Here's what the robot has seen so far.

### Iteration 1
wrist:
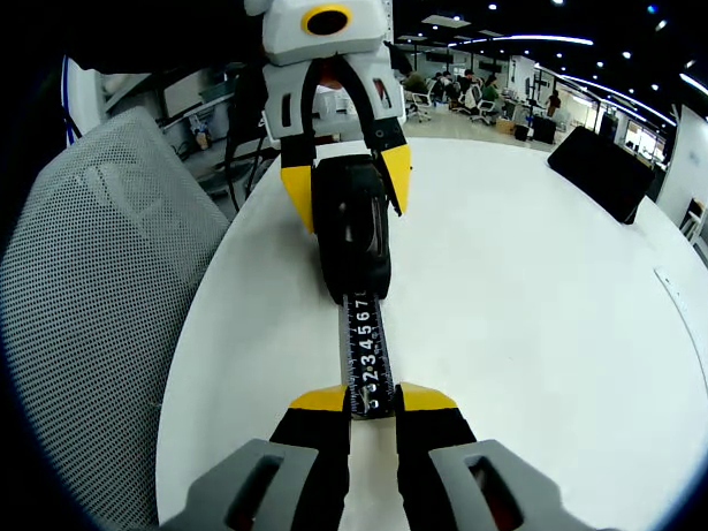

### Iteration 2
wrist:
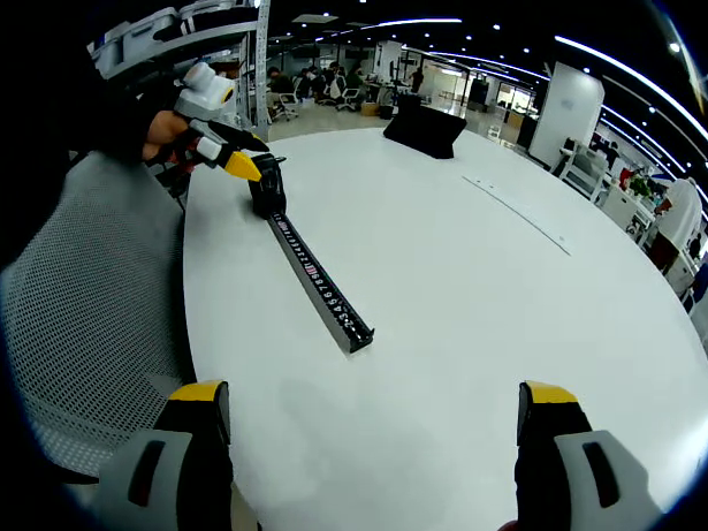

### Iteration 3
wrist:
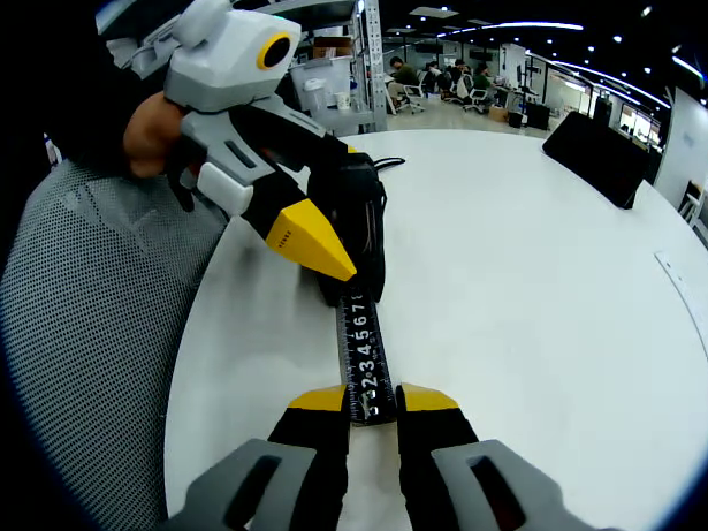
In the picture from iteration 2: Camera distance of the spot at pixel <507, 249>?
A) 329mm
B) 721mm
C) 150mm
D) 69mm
A) 329mm
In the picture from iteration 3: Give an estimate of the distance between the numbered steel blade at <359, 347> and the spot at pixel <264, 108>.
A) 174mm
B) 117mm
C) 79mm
A) 174mm
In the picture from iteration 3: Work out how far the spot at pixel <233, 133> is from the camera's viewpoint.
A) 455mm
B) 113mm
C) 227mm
B) 113mm
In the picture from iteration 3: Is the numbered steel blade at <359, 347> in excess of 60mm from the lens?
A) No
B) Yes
B) Yes
